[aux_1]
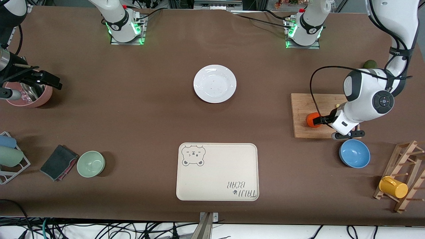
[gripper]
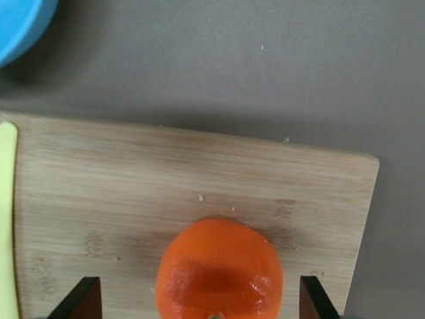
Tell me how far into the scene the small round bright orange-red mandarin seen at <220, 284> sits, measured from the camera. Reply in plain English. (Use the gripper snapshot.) Its depth is about 0.174 m.
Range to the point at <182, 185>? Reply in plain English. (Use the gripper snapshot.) Somewhere near 0.218 m.
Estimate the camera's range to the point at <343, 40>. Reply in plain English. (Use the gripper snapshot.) 0.209 m.
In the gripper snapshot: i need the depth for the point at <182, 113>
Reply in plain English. Roughly 0.220 m from the viewpoint.
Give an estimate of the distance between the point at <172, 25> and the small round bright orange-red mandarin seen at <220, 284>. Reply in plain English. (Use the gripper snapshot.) It comes to 0.153 m.
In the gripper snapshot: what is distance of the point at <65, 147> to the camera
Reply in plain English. The camera is 0.212 m from the point at <65, 147>.
